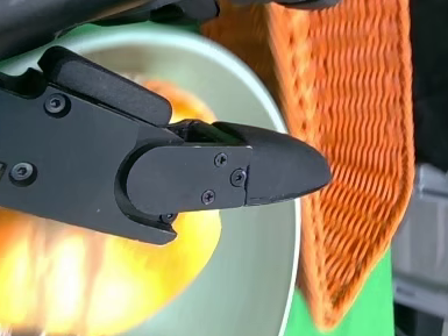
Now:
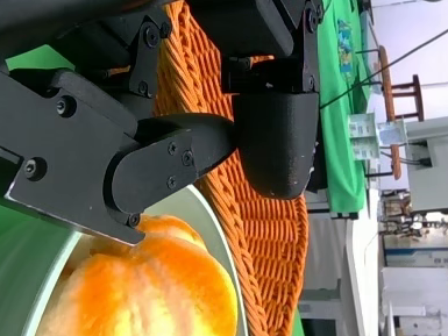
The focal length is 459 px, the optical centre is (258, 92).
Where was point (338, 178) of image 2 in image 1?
out of view
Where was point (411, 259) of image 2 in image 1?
out of view
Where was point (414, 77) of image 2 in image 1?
out of view
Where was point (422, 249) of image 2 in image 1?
out of view
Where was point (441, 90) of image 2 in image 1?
out of view
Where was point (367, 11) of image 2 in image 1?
out of view
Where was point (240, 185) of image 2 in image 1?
[342, 126]
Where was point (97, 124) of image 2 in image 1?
on the gripper
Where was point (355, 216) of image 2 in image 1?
out of view
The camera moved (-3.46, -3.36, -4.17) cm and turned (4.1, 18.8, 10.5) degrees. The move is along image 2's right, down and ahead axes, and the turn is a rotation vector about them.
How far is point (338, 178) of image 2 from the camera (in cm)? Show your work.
Match in image 1: out of view, so can't triangulate
Depth by eye ≈ 96.5 cm
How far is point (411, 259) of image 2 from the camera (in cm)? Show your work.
Match in image 1: out of view, so can't triangulate
Depth by eye ≈ 479.3 cm
